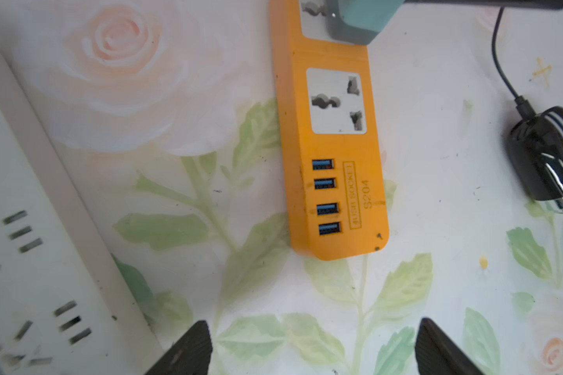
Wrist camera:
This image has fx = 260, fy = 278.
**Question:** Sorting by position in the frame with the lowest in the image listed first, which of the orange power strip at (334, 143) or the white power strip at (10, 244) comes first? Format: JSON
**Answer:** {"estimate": "the white power strip"}

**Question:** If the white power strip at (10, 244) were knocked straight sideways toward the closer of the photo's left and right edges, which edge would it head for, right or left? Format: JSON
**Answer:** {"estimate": "left"}

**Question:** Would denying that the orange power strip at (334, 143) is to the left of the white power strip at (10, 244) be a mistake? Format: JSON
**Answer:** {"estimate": "no"}

